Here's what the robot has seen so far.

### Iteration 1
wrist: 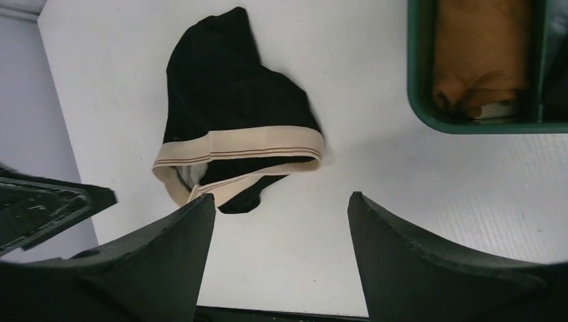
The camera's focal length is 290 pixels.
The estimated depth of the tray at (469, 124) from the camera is 0.16 metres.
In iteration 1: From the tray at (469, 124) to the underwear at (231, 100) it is 0.26 metres.

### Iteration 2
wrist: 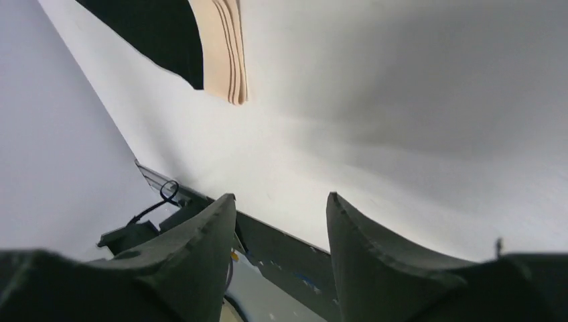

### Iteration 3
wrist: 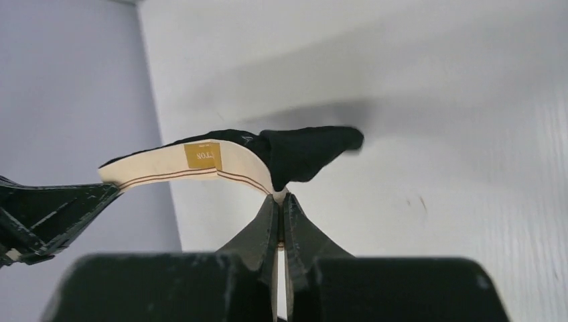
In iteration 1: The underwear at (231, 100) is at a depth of 0.35 metres.
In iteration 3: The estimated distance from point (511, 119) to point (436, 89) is 0.07 metres.
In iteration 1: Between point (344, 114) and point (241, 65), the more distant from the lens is point (241, 65).
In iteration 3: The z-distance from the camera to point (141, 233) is 0.71 metres.
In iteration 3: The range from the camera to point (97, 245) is 0.65 metres.
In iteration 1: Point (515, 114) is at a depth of 0.17 metres.
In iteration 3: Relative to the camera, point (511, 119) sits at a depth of 0.26 metres.
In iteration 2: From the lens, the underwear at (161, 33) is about 0.22 metres away.
